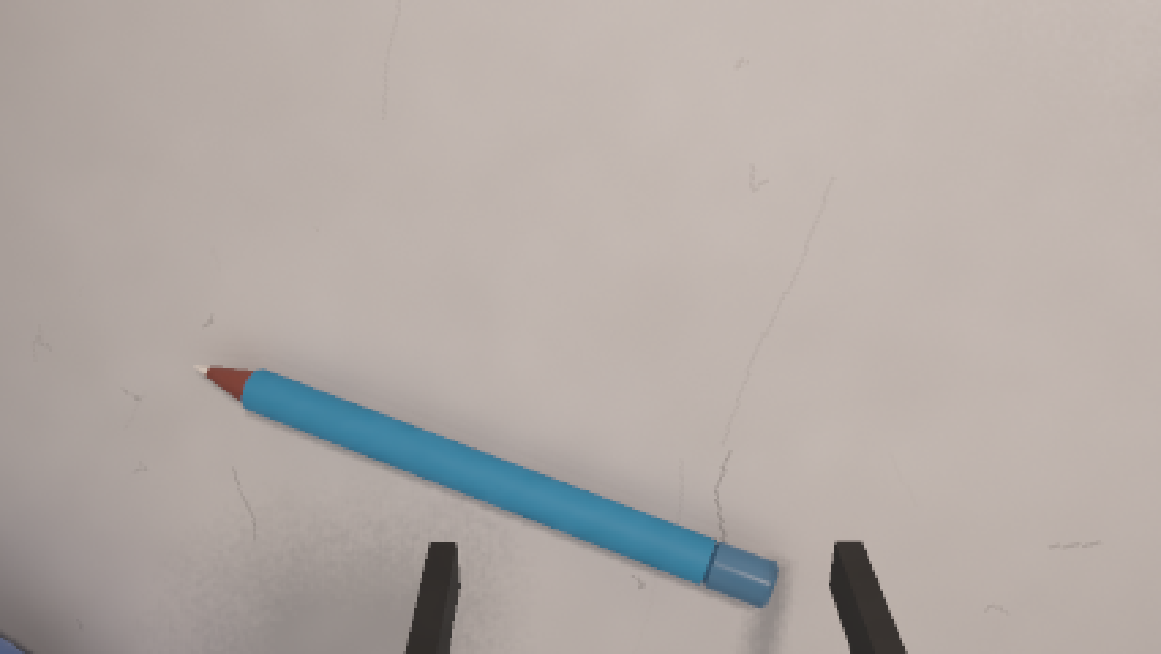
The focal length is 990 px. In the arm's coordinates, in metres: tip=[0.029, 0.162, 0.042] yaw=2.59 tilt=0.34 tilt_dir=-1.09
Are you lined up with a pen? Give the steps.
Pen: pixel (502, 483)
Where the gripper would land: (696, 457)
Gap right in the image ≈ -0.040 m
Gap up in the image ≈ -0.007 m
Image right, in the arm's axes = (cos(yaw), sin(yaw)) = (cos(2.59), sin(2.59)) = (-0.852, 0.524)
Image up, in the arm's axes = (-sin(yaw), cos(yaw)) = (-0.524, -0.852)
Move = gap right × image right + gap up × image up = -0.040 × (-0.852, 0.524) + (-0.007) × (-0.524, -0.852) = (0.038, -0.015) m
Goal = tip + move = (0.029, 0.162) + (0.038, -0.015) = (0.067, 0.147) m
Distance to move = √(0.038² + (-0.015)²) = 0.041 m
Lined up (within 0.02 m)? 0.041 ≥ 0.02, so no
